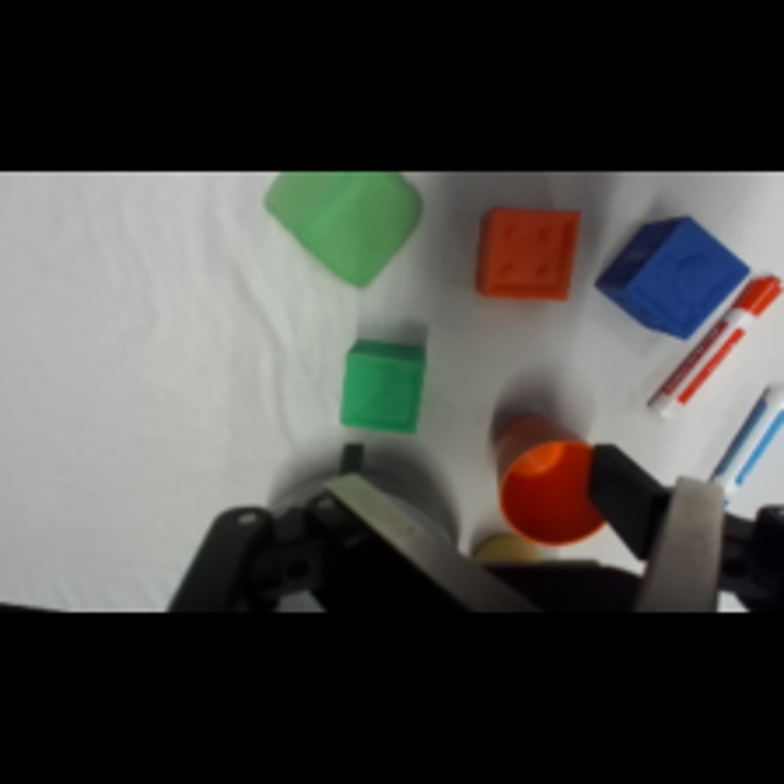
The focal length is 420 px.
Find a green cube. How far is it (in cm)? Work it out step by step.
Position in the image: (383, 386)
Endpoints: (343, 380), (420, 388)
Size in the image = √((420 − 343)² + (388 − 380)²) = 77 px
Real size ≈ 5.5 cm
Depth = focal length × real size ÷ size in the image = 420 × 5.5 ÷ 77 = 30.0 cm
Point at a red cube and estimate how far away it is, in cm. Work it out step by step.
Position in the image: (530, 253)
Endpoints: (481, 252), (572, 257)
Size in the image = √((572 − 481)² + (257 − 252)²) = 91 px
Real size ≈ 5.8 cm
Depth = focal length × real size ÷ size in the image = 420 × 5.8 ÷ 91 = 26.8 cm
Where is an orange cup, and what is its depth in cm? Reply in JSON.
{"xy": [547, 488], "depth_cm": 35.9}
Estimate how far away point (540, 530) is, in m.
0.33
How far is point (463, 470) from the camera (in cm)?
37.4
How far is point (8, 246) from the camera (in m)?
0.34
